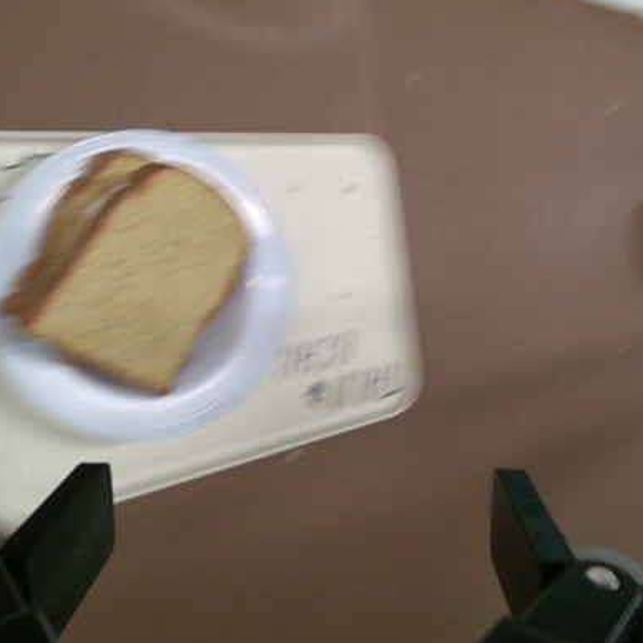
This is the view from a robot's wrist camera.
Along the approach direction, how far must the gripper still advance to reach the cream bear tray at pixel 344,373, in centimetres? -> That'd be 42.0 cm.
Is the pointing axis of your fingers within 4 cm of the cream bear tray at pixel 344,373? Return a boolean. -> False
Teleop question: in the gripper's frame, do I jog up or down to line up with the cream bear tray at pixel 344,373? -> The gripper should go down.
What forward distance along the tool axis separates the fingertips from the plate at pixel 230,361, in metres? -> 0.331 m more.
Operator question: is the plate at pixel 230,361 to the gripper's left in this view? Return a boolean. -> True
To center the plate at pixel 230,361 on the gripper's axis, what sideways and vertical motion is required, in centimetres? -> Move the gripper 7.8 cm to the left and 4.5 cm down.
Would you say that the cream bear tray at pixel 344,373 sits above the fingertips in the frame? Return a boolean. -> True.
